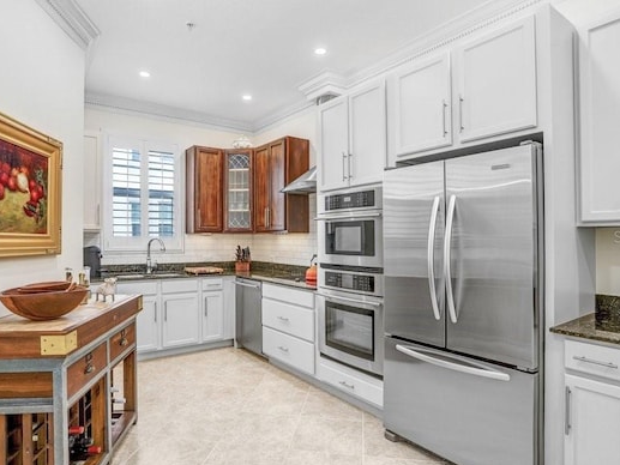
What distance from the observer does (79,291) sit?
1971mm

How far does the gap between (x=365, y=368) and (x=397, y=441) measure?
21.5 inches

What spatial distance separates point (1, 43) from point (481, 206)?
272cm

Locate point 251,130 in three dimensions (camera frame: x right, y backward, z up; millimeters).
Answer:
(-856, -5818, 1491)

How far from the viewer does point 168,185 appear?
5.15m

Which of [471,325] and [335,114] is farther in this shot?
[335,114]

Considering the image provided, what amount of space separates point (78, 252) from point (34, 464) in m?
1.51

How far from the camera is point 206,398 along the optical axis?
11.1 ft

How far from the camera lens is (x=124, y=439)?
2.67 metres

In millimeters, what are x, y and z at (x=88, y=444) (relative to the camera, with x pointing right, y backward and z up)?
(-1338, -2371, -1276)

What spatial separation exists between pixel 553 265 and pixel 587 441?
0.83 metres

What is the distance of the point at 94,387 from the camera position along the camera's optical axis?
240cm

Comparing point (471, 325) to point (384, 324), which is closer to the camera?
point (471, 325)

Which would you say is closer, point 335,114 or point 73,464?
point 73,464

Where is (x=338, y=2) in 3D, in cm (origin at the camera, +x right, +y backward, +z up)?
(20, -287, 164)

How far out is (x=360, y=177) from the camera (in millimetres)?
3194

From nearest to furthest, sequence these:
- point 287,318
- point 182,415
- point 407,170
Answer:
point 407,170
point 182,415
point 287,318

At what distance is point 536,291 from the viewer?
2.03 metres

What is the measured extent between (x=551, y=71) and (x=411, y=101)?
84cm

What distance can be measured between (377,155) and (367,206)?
1.30 feet

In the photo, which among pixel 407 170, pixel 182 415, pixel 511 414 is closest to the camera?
pixel 511 414

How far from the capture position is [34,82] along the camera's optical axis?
2.43m

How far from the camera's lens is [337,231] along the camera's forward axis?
11.0ft
